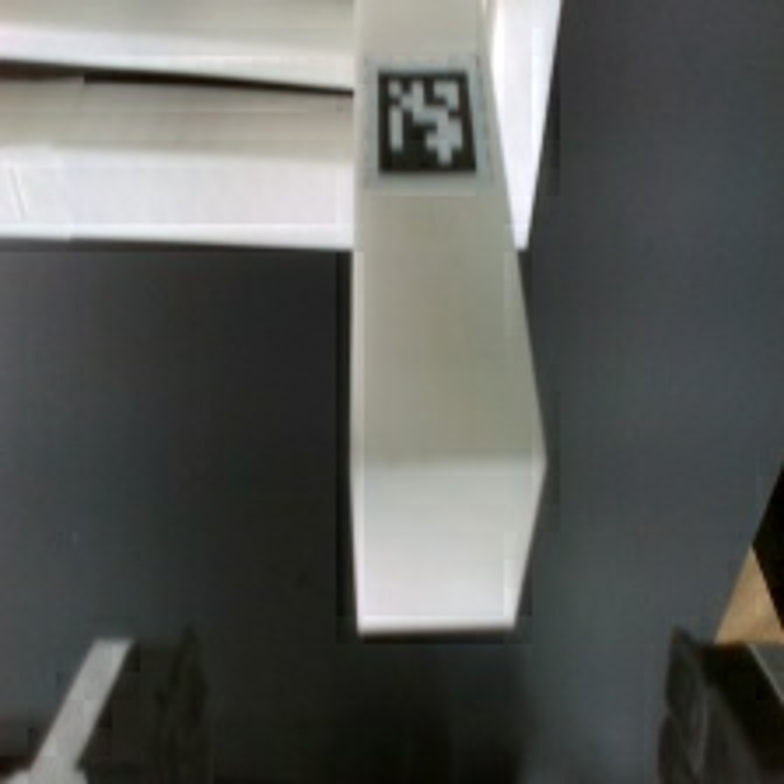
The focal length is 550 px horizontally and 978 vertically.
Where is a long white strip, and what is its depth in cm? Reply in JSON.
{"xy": [446, 453], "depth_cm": 8.9}
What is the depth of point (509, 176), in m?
0.202
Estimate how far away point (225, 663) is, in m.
0.365
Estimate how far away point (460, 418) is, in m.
0.091
